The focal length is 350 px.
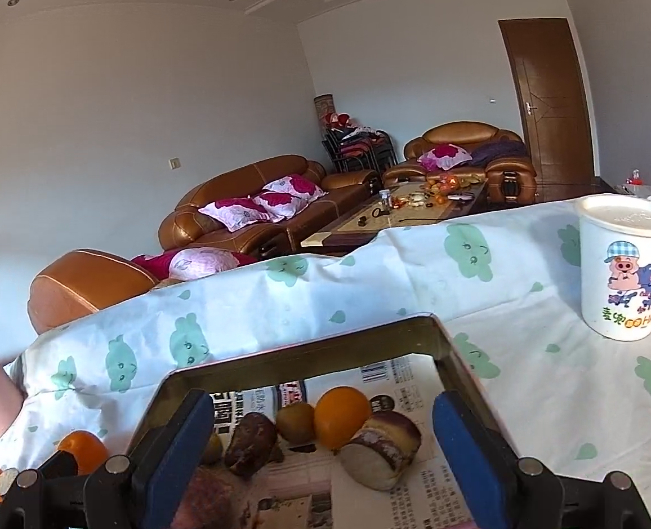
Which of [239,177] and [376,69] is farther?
[376,69]

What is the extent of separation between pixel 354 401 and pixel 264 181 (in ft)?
10.283

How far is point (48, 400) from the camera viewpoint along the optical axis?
0.289 m

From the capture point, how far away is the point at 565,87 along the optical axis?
9.755ft

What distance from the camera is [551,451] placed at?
13.9cm

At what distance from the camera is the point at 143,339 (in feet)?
1.050

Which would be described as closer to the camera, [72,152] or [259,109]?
[72,152]

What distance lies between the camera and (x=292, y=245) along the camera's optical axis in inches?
94.09

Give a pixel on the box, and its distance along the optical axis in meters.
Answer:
[306, 356], 0.231 meters

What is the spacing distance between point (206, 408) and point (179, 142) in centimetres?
310.3

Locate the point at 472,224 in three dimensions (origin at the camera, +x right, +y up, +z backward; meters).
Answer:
(0.145, 0.042, -0.320)

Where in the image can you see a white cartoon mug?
[624, 275]

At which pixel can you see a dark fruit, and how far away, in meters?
(250, 444), 0.169 meters

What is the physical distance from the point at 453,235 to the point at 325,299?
0.137 meters

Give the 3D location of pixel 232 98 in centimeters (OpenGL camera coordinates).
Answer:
(-95.1, 175.2, -322.2)

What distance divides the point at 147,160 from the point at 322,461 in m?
2.864

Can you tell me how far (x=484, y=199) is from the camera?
207.2cm

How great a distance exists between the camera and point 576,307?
0.816 feet

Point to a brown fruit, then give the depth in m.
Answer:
(294,421), 0.191 m

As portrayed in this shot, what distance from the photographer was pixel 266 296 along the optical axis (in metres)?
0.316

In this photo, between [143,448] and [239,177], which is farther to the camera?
[239,177]
